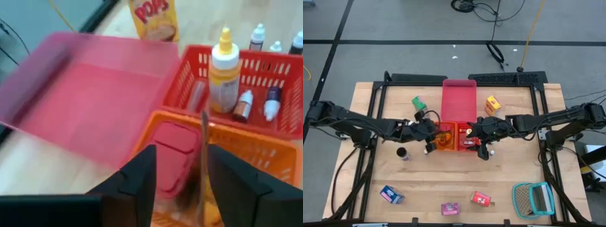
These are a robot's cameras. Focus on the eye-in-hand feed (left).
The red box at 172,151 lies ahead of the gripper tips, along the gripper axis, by 2.3 in.
